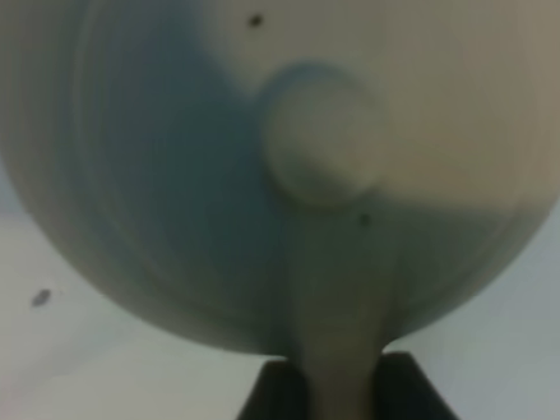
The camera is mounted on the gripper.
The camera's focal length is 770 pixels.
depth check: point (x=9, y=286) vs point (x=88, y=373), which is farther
Point (x=88, y=373)
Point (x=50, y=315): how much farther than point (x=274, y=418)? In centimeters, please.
14.9 cm
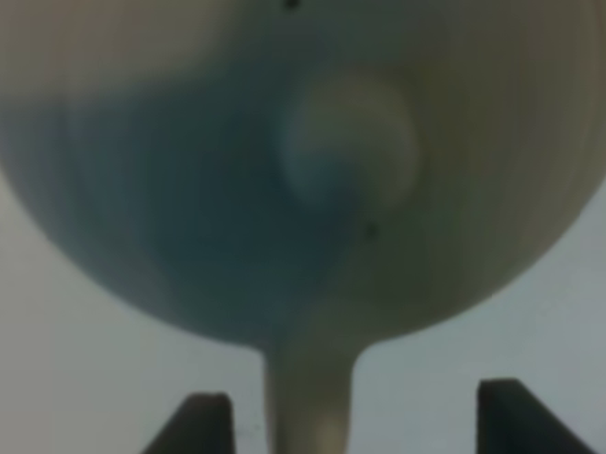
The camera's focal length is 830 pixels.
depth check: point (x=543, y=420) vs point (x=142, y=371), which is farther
Point (x=142, y=371)
